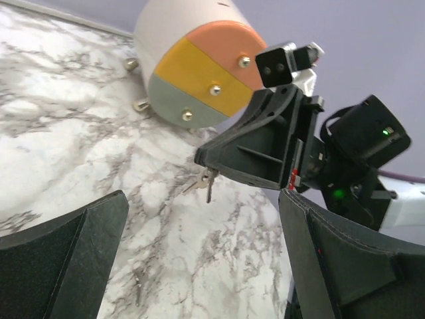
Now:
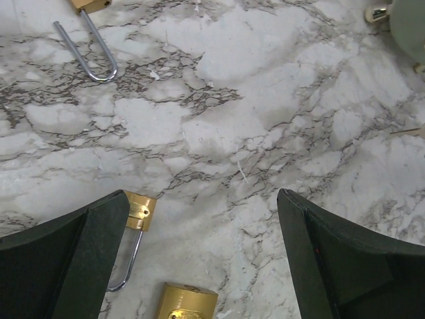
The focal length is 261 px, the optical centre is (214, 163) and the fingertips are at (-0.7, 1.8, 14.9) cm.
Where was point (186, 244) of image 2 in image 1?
out of view
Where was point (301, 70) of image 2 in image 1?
[94, 167]
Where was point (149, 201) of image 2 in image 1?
out of view
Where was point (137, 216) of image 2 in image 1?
out of view
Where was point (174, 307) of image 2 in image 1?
out of view
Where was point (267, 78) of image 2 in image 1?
[62, 186]
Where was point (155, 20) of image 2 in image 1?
out of view
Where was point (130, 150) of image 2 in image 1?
out of view
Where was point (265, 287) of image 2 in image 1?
out of view
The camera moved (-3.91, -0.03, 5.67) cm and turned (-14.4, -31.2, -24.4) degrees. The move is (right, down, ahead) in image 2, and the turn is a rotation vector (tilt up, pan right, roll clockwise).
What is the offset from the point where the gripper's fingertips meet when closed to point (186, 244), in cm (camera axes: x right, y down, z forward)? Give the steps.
In image 1: out of view, so can't triangulate
Estimated depth ≈ 22.5 cm
Right of the camera = (x − centre x) × depth / focal length = (186 − 214) × 22.5 / 261 = -2.4 cm
Down from the camera = (y − centre y) × depth / focal length = (244 − 163) × 22.5 / 261 = 7.0 cm
Offset = (right, down, depth) − fingertips = (-2.4, 7.0, 22.5) − (-0.7, 1.8, 14.9) = (-1.7, 5.2, 7.6) cm
Between the fingers? no
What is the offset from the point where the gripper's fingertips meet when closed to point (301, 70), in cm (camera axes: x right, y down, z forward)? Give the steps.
In image 1: (94, 167)
Lens distortion: small
Without the rotation = (94, 167) rotated by (14.4, 31.2, 24.4) degrees = (261, 84)
Parallax in x = 261 − 301 = -40 px
Pixels from centre = 261 − 214 = 47 px
Depth = (focal length × move right − pixels from centre × move ahead) / parallax = (261 × (-3.91) − 47 × 5.67) / (-40) = (-1020.51 − 266.49) / (-40) = -1287 / (-40) = 32.2 cm
Right of the camera = (x − centre x) × depth / focal length = (301 − 214) × 32.2 / 261 = 10.7 cm
Down from the camera = (y − centre y) × depth / focal length = (70 − 163) × 32.2 / 261 = -11.5 cm
Offset = (right, down, depth) − fingertips = (10.7, -11.5, 32.2) − (-0.7, 1.8, 14.9) = (11.4, -13.3, 17.3) cm
Between the fingers? no
